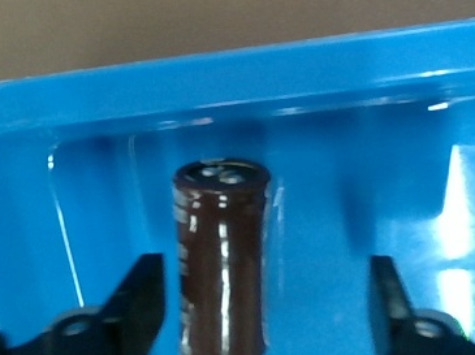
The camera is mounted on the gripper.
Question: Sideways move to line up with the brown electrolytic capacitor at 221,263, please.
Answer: left by 11 mm

